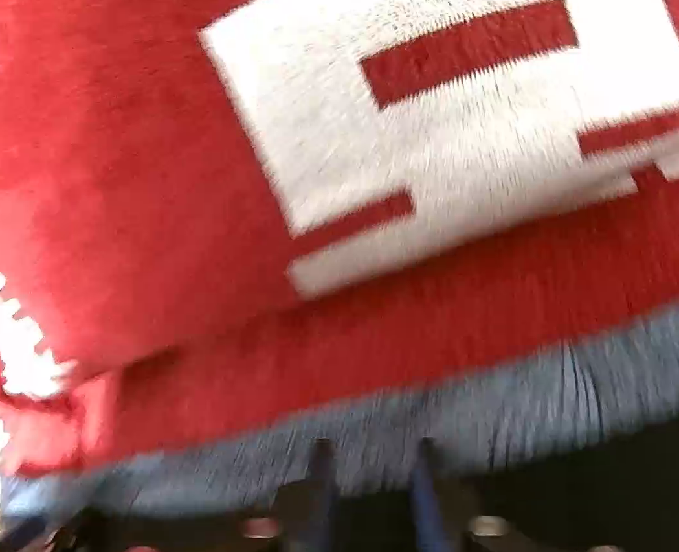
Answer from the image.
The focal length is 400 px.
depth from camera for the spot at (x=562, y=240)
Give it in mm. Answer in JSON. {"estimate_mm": 152}
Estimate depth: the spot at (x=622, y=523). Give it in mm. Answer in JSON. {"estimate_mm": 86}
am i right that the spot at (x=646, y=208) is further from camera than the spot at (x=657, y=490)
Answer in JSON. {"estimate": true}
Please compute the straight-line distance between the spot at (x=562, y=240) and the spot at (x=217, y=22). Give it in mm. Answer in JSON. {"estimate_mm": 159}
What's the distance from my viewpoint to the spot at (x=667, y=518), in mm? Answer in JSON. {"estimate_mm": 80}
